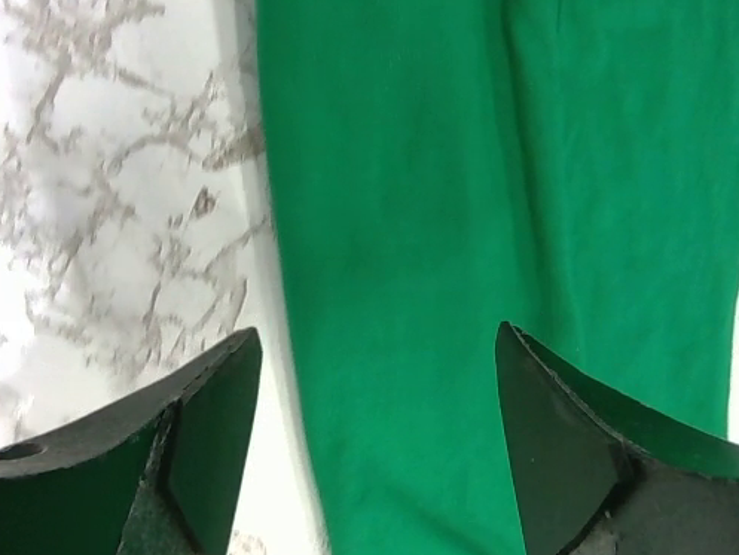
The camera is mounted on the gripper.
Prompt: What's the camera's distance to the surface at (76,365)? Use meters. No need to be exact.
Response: 0.16 m.

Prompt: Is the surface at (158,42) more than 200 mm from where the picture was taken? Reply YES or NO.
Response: NO.

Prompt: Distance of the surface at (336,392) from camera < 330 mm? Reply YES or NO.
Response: YES.

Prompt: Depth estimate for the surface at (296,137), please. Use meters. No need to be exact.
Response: 0.17 m.

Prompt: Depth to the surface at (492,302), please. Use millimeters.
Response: 207 mm.

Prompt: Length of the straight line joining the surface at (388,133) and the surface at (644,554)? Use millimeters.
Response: 138 mm.

